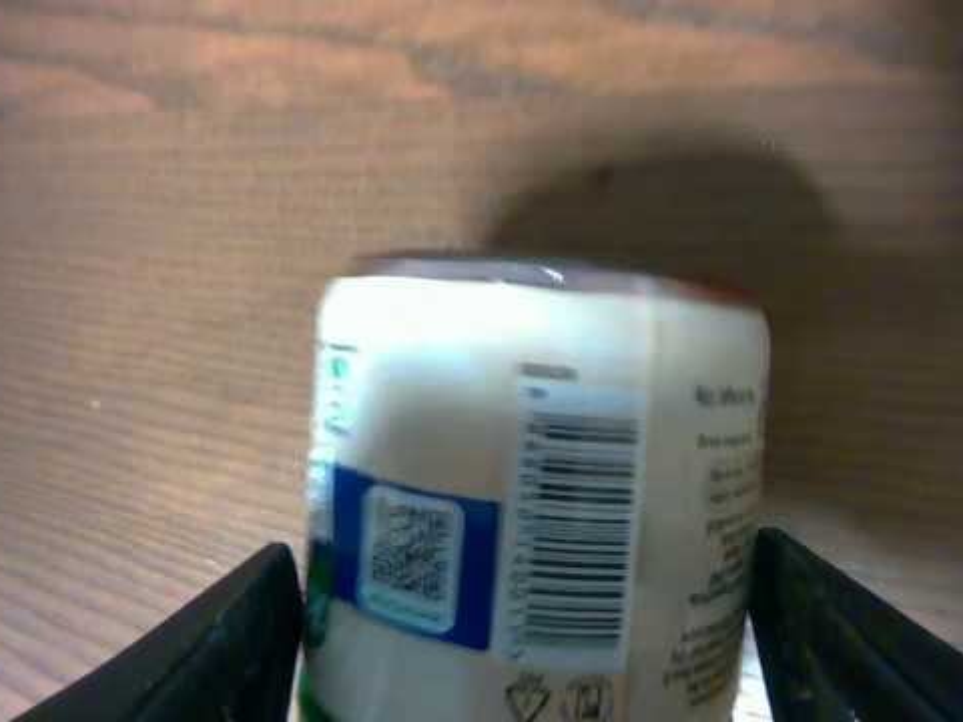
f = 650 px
Width of the barcode near (572, 518) please. Reply in plain English.
1.5 cm wide.
What would the barcode near (572, 518) measure tip to tip? Reply in plain English.
Probably 3.2 cm.
